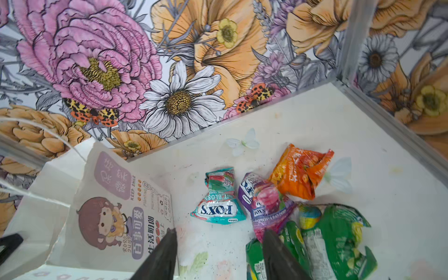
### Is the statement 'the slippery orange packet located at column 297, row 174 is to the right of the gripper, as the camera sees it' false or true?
true

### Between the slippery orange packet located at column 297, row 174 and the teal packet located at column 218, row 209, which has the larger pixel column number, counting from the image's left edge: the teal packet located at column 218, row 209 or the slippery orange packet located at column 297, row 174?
the slippery orange packet

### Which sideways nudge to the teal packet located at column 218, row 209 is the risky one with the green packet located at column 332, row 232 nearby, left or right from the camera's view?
right

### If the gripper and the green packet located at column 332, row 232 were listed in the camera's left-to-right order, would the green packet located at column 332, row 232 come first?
no

